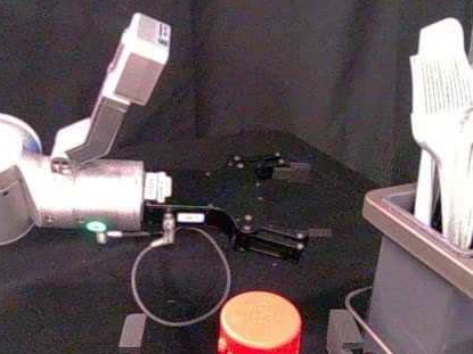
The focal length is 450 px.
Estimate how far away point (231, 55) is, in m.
0.771
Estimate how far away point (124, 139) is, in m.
0.789
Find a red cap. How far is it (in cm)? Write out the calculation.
Pixel: (260, 324)
Opposite edges: (219, 340), (299, 345)
Size in the image = √((299 − 219)² + (345 − 340)²) = 80 px
Real size ≈ 2.7 cm
Distance = focal length × real size ÷ size in the image = 450 × 2.7 ÷ 80 = 15.2 cm
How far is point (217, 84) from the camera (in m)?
0.786
